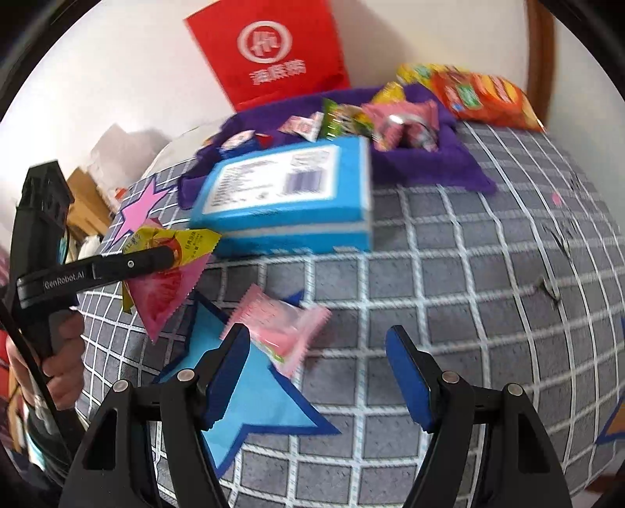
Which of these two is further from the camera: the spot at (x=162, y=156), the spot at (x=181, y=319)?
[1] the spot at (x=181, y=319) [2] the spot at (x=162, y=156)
2
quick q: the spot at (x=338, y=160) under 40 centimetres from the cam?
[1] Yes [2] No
1
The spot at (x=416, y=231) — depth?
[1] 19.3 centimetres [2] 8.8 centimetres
1
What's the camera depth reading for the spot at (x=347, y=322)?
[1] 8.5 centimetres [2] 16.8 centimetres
2
